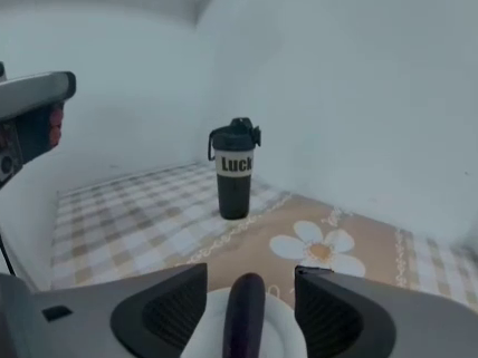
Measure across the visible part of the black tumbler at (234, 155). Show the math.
Physical span ≈ 21.8 cm
Opposite edges: (234, 118), (234, 219)
Span in the image = 219 - 118 = 101 px
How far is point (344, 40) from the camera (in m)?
0.33
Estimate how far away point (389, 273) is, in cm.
22.6
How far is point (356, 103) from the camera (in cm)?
37.1
